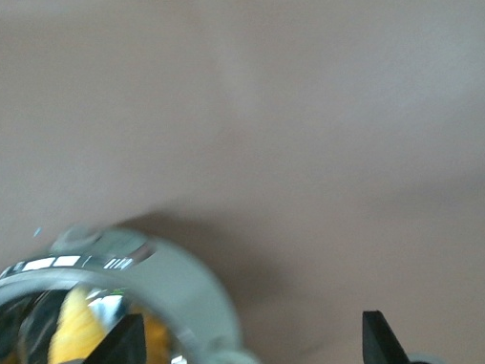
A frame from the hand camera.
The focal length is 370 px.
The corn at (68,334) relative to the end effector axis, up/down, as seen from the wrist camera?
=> 7.8 centimeters down
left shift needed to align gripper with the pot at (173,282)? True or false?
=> true
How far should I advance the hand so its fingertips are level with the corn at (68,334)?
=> around 12.5 centimeters
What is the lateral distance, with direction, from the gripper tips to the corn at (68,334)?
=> 15.9 centimeters left
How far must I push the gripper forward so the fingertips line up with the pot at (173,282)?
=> around 14.8 centimeters
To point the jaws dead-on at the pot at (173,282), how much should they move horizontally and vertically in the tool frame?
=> 7.9 centimeters left, 4.2 centimeters down
